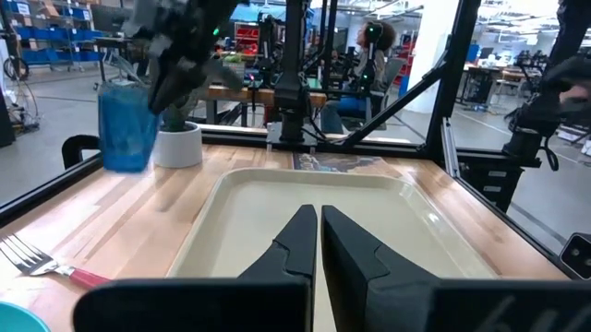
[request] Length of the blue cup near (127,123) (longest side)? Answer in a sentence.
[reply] It measures roughly 13.4 cm.
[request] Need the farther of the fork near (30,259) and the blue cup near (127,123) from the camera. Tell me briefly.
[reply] the blue cup
